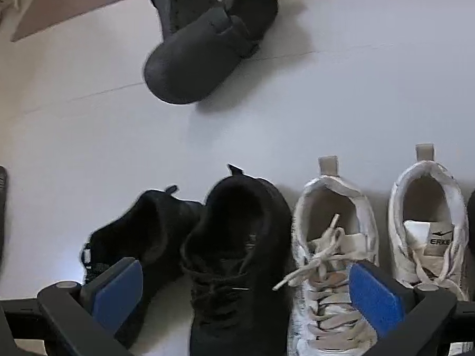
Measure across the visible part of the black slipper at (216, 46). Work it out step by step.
Physical size: about 10.2 cm
Edges: (194, 21), (235, 67)
Apparent size = sqrt((235 - 194)^2 + (67 - 21)^2) = 62 px
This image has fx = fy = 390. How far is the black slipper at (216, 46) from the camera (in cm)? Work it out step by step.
Depth = focal length * physical size / apparent size = 390 * 10.2 / 62 = 64.2 cm
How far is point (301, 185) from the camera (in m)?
0.555
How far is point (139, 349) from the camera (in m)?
0.492
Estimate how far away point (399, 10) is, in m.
0.662
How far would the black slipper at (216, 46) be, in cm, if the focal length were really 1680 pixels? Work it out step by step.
Depth = focal length * physical size / apparent size = 1680 * 10.2 / 62 = 276.4 cm
